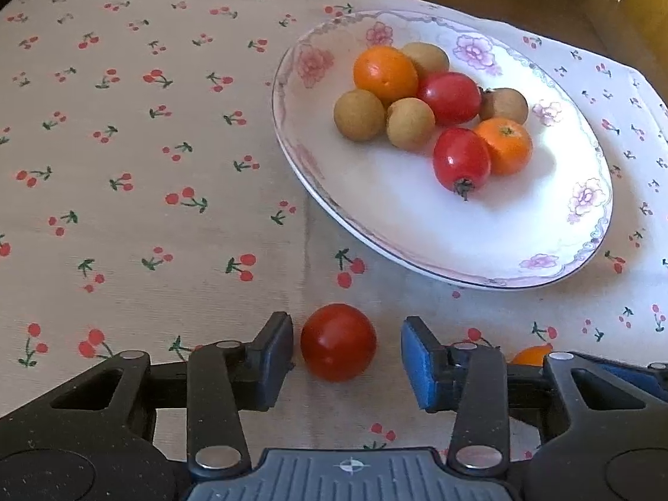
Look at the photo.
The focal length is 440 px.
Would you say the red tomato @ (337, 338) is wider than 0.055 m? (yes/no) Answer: no
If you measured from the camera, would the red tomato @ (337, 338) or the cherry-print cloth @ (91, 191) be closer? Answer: the red tomato
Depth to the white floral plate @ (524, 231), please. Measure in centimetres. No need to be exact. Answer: 21 cm
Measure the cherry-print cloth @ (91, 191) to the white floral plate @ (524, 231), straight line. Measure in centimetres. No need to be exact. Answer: 21 cm
